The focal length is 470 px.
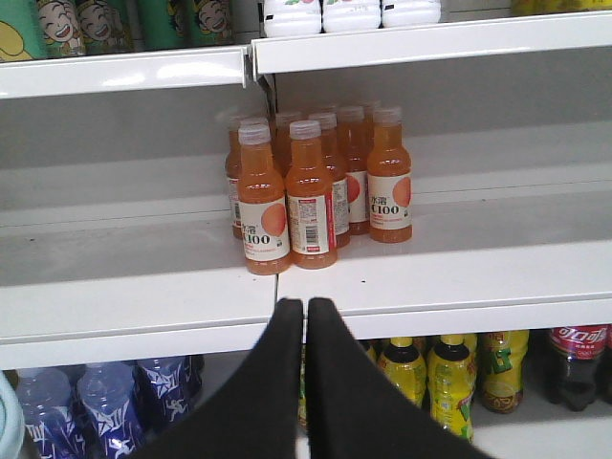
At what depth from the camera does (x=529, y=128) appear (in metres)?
0.81

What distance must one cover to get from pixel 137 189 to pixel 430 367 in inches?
22.20

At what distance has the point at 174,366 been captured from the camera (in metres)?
0.74

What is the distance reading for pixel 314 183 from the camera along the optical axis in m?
0.61

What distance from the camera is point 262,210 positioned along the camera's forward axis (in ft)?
1.98

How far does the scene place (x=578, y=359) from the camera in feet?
2.35

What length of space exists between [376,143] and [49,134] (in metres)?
0.55

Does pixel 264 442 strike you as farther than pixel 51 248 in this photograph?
No

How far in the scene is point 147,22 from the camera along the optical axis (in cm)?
69.2

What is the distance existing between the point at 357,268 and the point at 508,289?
0.19 metres

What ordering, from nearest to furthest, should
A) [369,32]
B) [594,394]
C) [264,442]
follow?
[264,442] → [369,32] → [594,394]

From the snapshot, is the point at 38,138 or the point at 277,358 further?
the point at 38,138

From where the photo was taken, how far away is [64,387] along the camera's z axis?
66.2 centimetres

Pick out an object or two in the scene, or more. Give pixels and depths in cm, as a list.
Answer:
- coke (578, 362): 71.9 cm

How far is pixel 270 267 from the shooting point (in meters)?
0.63

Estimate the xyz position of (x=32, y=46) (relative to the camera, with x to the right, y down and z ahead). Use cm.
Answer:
(-27.2, -16.7, 47.8)

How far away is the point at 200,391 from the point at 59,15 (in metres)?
0.63

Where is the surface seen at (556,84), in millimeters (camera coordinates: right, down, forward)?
(416, -213, 790)
